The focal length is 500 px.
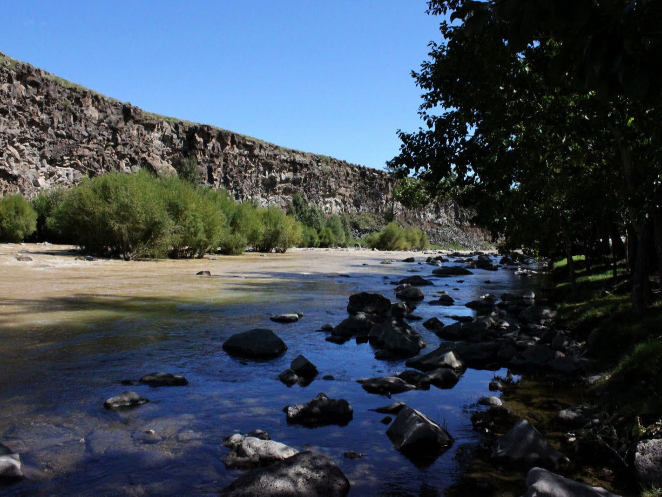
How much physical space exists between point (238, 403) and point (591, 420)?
14.9 ft

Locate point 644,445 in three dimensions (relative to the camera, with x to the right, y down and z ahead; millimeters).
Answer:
(3060, 1917, 4855)

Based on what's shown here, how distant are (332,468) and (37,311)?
11965 millimetres

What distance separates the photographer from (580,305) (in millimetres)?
14211

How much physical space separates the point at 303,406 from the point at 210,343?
4.81m

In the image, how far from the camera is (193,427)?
591 centimetres

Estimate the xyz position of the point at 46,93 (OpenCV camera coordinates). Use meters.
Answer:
(-43.59, -23.71, 76.31)

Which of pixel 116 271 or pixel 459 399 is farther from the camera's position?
pixel 116 271

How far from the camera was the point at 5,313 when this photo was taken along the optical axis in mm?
13016

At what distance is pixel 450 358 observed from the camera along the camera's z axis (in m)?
9.01

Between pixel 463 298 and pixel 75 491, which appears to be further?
pixel 463 298

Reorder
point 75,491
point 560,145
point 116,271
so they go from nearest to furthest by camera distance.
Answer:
point 75,491, point 560,145, point 116,271

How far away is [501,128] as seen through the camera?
371 inches

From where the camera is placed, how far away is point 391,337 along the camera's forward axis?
424 inches

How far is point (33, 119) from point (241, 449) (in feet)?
278

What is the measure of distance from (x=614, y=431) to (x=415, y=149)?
7908 millimetres

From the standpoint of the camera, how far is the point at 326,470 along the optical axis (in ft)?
14.9

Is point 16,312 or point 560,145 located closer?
point 560,145

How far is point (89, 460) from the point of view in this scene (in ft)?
16.2

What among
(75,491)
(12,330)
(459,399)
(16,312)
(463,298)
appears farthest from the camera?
(463,298)

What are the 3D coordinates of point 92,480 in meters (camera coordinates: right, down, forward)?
(-2.18, 2.12, 4.55)

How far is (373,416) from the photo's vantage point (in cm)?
652

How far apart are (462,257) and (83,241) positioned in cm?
4633
